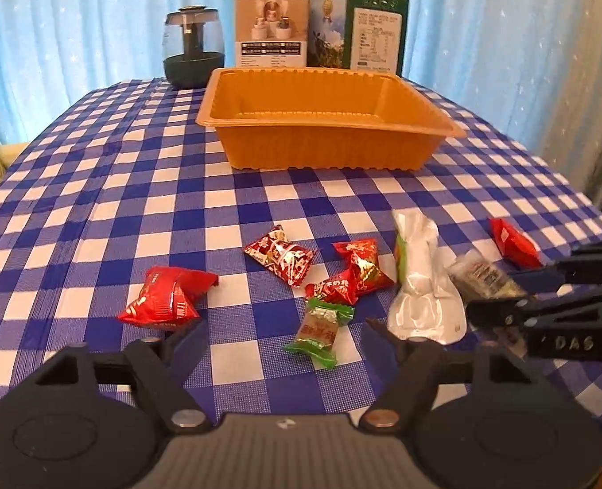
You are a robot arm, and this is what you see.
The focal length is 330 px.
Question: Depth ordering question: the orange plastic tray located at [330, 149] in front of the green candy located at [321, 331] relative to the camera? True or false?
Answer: false

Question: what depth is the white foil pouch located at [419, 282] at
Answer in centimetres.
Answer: about 20.4 cm

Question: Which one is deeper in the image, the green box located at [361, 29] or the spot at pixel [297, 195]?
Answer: the green box located at [361, 29]

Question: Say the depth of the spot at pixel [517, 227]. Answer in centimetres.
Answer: about 29.3 cm

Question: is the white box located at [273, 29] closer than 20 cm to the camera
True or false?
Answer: false

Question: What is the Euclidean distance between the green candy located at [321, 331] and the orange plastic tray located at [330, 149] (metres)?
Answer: about 0.199 m

